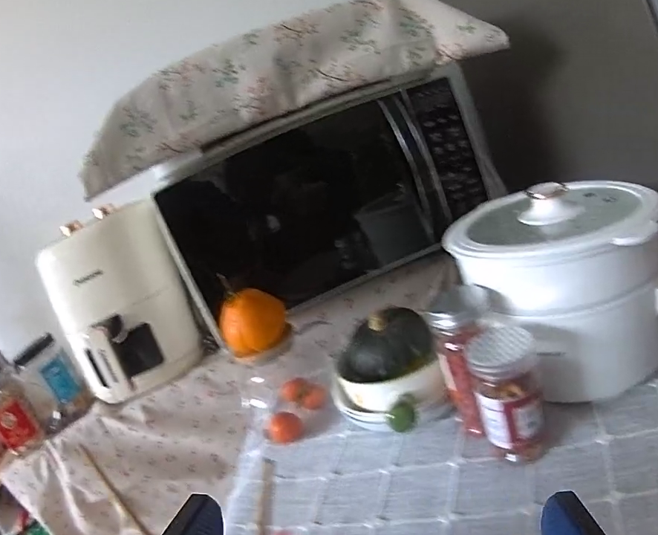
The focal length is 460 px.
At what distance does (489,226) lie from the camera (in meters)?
0.465

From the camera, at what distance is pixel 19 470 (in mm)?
642

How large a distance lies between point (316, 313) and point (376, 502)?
0.318m

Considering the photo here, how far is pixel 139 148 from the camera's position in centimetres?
53.4

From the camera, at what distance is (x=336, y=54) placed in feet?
1.884

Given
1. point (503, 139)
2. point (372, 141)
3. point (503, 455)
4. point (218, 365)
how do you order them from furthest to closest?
1. point (503, 139)
2. point (218, 365)
3. point (372, 141)
4. point (503, 455)

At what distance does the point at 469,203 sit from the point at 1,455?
100.0cm

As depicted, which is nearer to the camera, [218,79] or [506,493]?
[506,493]

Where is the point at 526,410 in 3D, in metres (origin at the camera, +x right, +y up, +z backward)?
(0.164, -0.115, -0.341)

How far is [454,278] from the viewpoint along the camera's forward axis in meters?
0.714

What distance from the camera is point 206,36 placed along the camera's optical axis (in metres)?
0.847

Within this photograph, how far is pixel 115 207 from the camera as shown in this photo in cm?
69.1

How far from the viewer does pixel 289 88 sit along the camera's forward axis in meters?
0.574

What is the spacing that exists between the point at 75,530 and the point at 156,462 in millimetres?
257

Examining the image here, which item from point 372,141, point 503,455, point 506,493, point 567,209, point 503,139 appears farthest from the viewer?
point 503,139

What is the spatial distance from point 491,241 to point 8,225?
0.963 meters

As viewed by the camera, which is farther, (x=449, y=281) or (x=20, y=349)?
(x=20, y=349)

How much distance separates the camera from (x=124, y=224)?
66.5 centimetres

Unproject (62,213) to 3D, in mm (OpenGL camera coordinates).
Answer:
(-566, 145, -858)

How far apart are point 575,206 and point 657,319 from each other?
0.139 metres

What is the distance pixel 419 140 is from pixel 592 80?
0.913 ft

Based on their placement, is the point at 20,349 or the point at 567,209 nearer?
the point at 567,209

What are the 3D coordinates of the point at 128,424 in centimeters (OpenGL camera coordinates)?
(-33.8, -23.8, -67.1)
